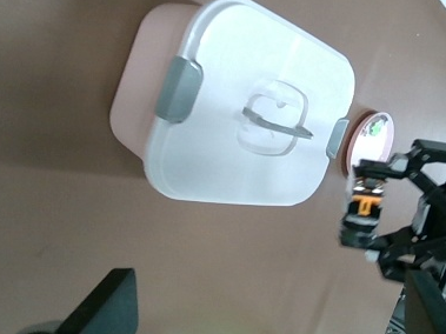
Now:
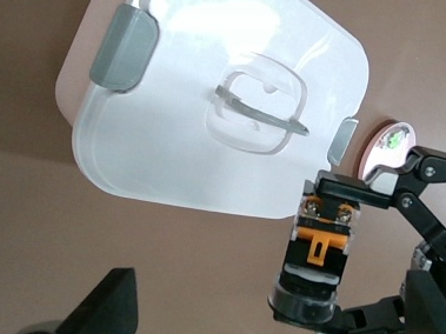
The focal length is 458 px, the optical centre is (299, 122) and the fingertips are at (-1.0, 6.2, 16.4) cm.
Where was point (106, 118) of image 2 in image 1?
[169, 142]
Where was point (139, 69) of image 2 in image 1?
[190, 104]
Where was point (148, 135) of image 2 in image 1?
[197, 152]
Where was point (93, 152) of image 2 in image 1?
[161, 169]
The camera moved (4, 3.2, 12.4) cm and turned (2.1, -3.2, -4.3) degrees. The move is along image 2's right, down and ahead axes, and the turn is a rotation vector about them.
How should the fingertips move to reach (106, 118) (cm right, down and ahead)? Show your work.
Match in image 1: (169, 142)
Lens distortion: small
With the camera's turn undone = (169, 142) rotated by (-2.1, 3.2, 4.3) degrees = (194, 150)
Parallax in x = 194 - 106 = 88 px
Pixels from centre = 194 - 299 = -105 px
Depth = (focal length * move right - pixels from centre * move ahead) / parallax = (458 * 4 - (-105) * 12.4) / 88 = (1832 - (-1302)) / 88 = 3134 / 88 = 35.6 cm
Right of the camera = (x - centre x) * depth / focal length = (106 - 299) * 35.6 / 458 = -15.0 cm
Down from the camera = (y - centre y) * depth / focal length = (118 - 122) * 35.6 / 458 = -0.3 cm
From the fingertips = (right, down, depth) - fingertips = (-15.0, -0.3, 35.6) - (-1.0, 6.2, 16.4) = (-14.0, -6.5, 19.2) cm
Between the fingers? no
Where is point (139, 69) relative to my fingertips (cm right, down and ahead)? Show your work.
Match in image 1: (190, 104)
Lens distortion: small
With the camera's turn undone = (190, 104) rotated by (-2.1, 3.2, 4.3) degrees = (218, 114)
Parallax in x = 218 - 139 = 79 px
Pixels from centre = 218 - 299 = -81 px
Depth = (focal length * move right - pixels from centre * move ahead) / parallax = (458 * 4 - (-81) * 12.4) / 79 = (1832 - (-1004.4)) / 79 = 2836.4 / 79 = 35.9 cm
Right of the camera = (x - centre x) * depth / focal length = (139 - 299) * 35.9 / 458 = -12.5 cm
Down from the camera = (y - centre y) * depth / focal length = (69 - 122) * 35.9 / 458 = -4.2 cm
From the fingertips = (right, down, depth) - fingertips = (-12.5, -4.2, 35.9) - (-1.0, 6.2, 16.4) = (-11.5, -10.4, 19.5) cm
Between the fingers? no
